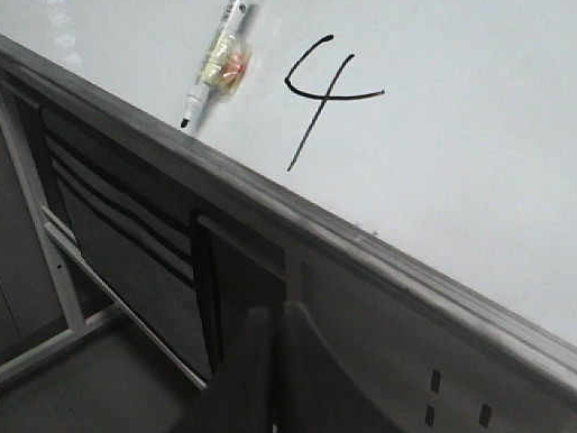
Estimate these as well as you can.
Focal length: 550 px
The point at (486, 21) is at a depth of 34.0 centimetres.
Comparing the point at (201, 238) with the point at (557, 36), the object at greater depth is the point at (201, 238).
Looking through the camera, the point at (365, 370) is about 47.3 centimetres away.
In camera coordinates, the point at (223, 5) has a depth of 47.8 centimetres.
